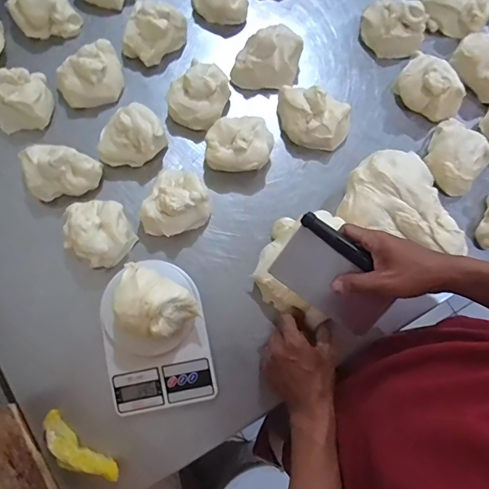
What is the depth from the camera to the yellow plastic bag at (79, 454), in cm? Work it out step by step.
Edge pixels: (44, 418), (116, 481)
Real span parallel to the image plane ≈ 13.6 cm
Span in the image = sqrt((116 - 44)^2 + (481 - 418)^2) = 96 px
Focal length ≈ 390 px
Depth = focal length * real span / span in the image = 390 * 13.6 / 96 = 55.2 cm
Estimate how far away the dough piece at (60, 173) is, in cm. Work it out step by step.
Edge pixels: (22, 172), (102, 172)
Real span parallel to the image plane ≈ 12.5 cm
Span in the image = 102 - 22 = 80 px
Depth = focal length * real span / span in the image = 390 * 12.5 / 80 = 60.9 cm
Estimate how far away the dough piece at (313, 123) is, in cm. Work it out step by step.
Edge pixels: (276, 113), (350, 113)
Real span parallel to the image plane ≈ 11.8 cm
Span in the image = 350 - 276 = 74 px
Depth = focal length * real span / span in the image = 390 * 11.8 / 74 = 62.2 cm
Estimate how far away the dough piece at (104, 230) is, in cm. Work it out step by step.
Edge pixels: (64, 235), (137, 235)
Real span parallel to the image plane ≈ 11.1 cm
Span in the image = 137 - 64 = 73 px
Depth = focal length * real span / span in the image = 390 * 11.1 / 73 = 59.3 cm
